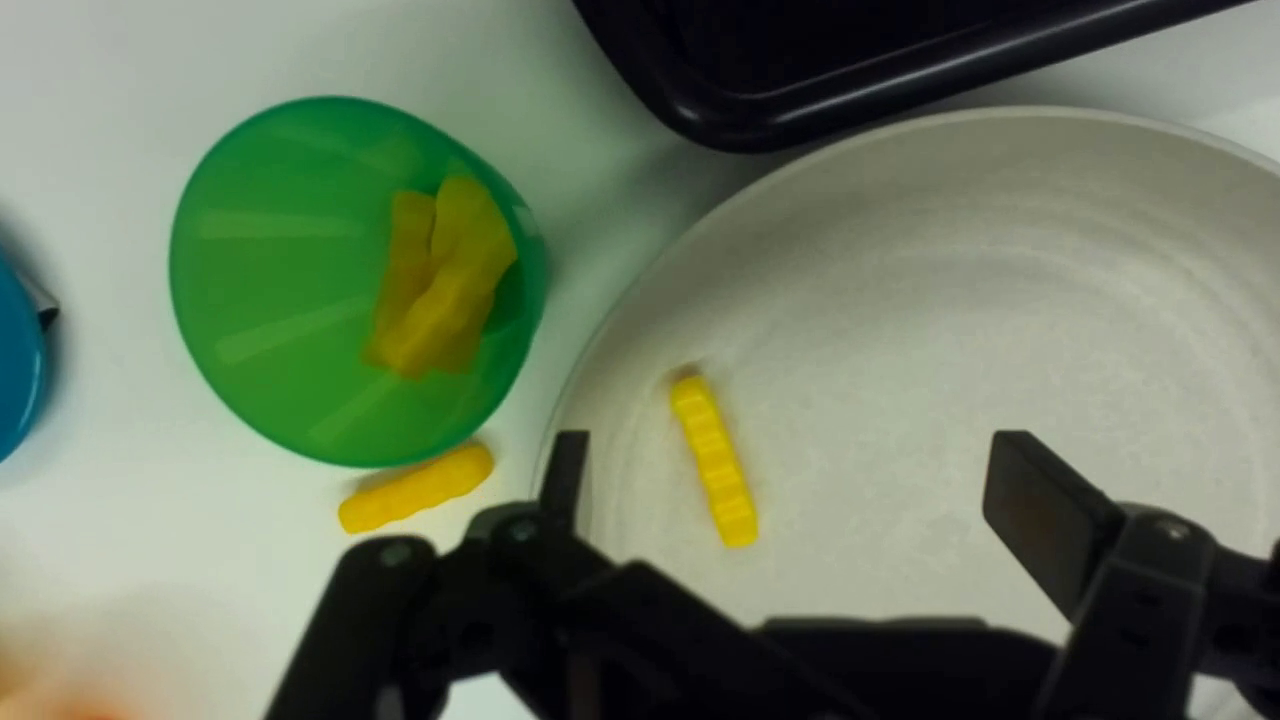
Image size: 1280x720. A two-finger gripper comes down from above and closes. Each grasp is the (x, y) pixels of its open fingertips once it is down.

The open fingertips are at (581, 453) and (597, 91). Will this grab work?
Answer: No

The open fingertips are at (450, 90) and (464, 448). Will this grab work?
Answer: Yes

